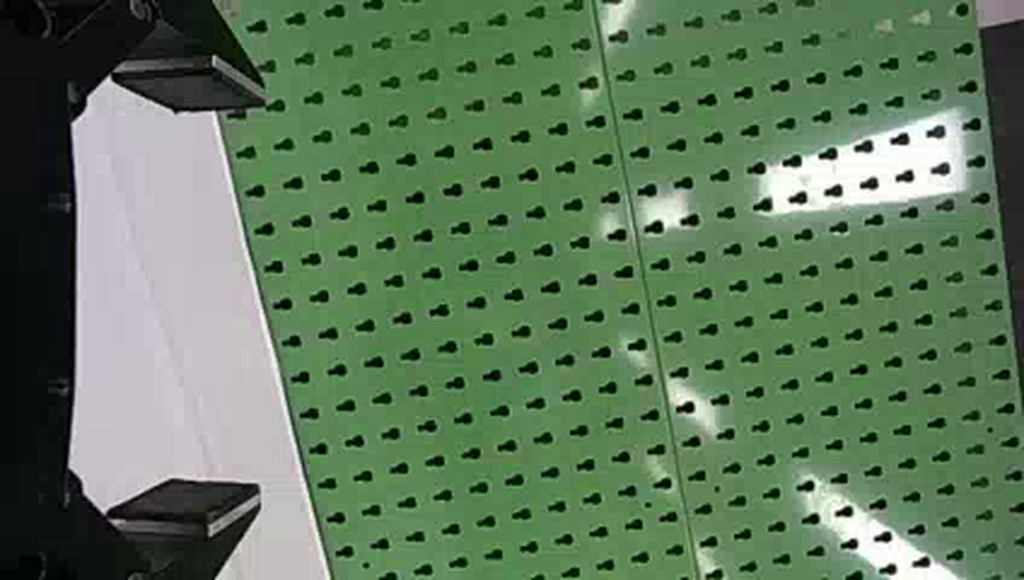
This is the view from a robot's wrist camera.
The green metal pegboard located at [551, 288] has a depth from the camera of 704 millimetres.
